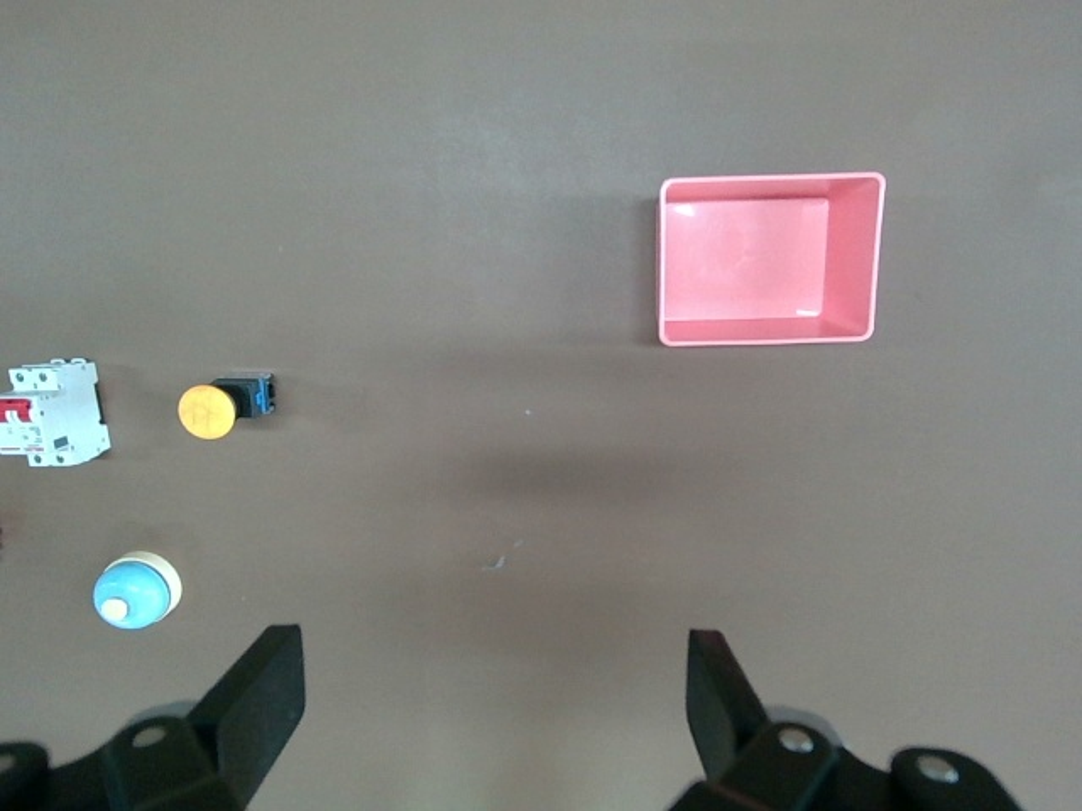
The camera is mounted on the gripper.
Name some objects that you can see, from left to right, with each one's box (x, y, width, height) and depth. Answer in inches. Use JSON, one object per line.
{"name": "white circuit breaker", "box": [0, 358, 110, 108], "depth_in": 19.0}
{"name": "blue and white bottle", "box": [93, 551, 90, 79], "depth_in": 21.2}
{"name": "pink plastic box", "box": [658, 172, 228, 174], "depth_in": 19.6}

